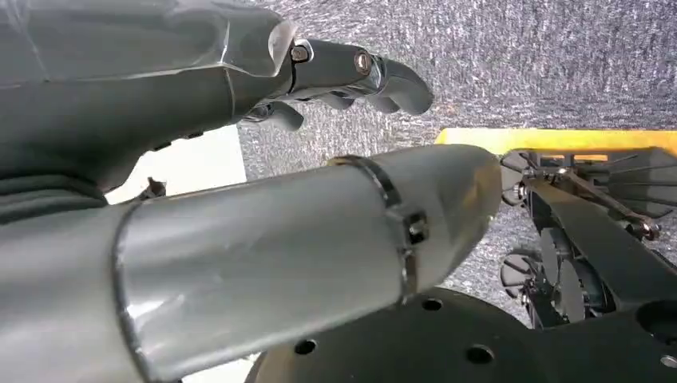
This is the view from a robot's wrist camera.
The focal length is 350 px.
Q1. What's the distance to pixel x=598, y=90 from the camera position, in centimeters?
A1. 45.4 centimeters.

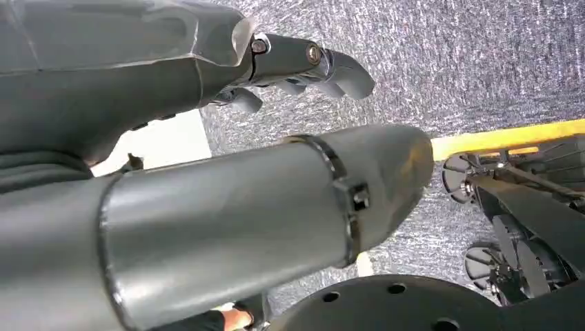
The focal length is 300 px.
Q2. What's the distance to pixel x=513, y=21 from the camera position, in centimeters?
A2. 44.4 centimeters.

